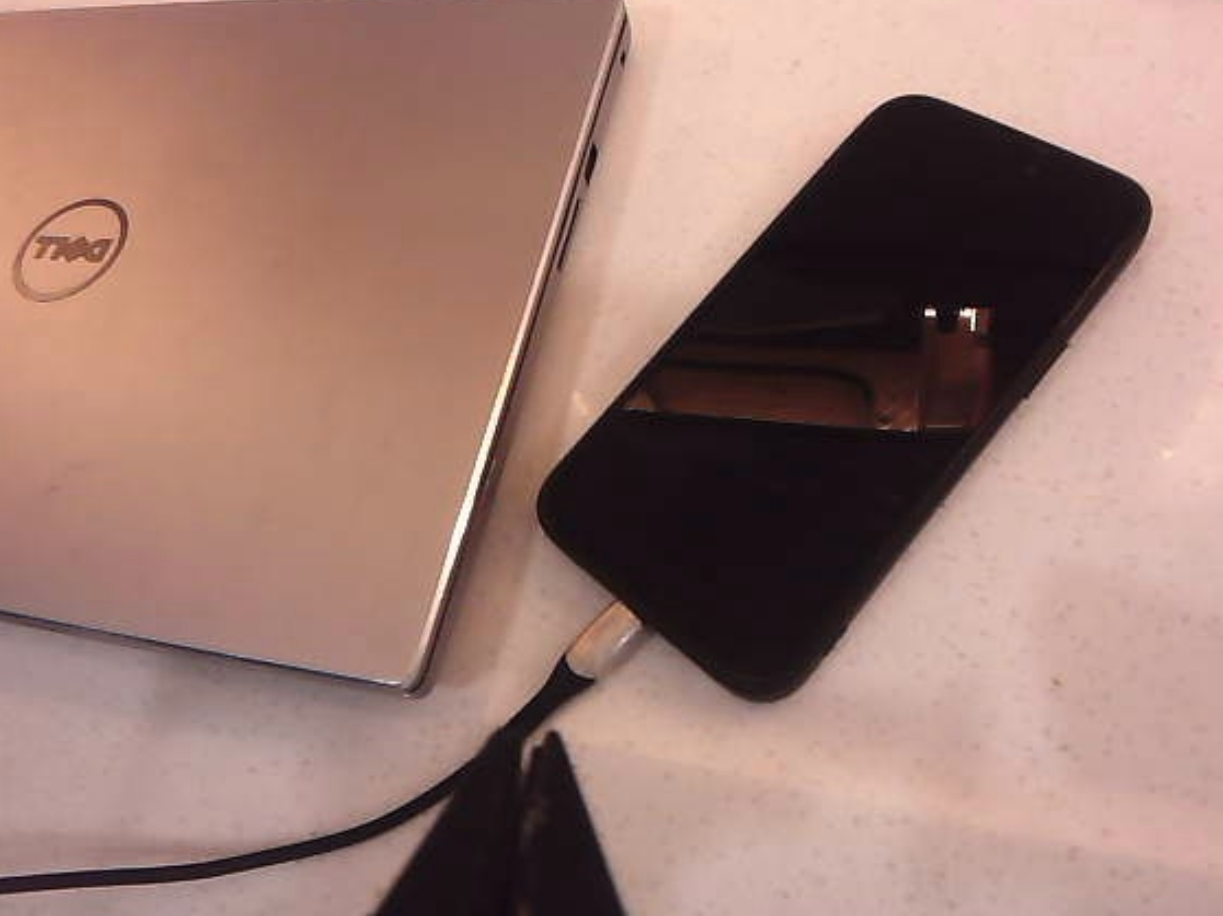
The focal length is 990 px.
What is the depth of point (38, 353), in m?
0.300
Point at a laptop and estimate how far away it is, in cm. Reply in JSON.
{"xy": [239, 246], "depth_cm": 30.3}
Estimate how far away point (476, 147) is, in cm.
30.2
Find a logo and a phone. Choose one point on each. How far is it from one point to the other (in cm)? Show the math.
Logo: pixel (73, 246), depth: about 32.0 cm
Phone: pixel (750, 487), depth: about 23.8 cm
Gap across the image: about 21.7 cm
Depth gap = 32.0 - 23.8 = 8.2 cm
Straight-line distance = sqrt(gap across the image^2 + depth gap^2) = sqrt(21.7^2 + 8.2^2) = 23.2 cm
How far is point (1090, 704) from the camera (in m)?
0.208
